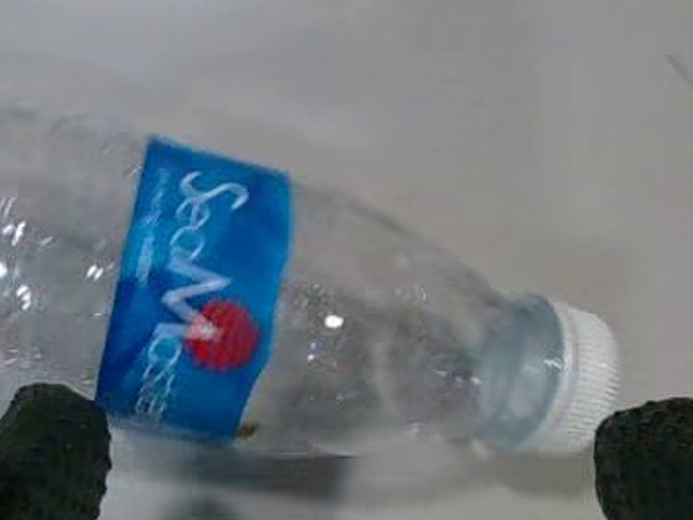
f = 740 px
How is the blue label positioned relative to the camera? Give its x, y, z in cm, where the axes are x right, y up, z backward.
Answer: (-1.6, 2.0, -11.6)
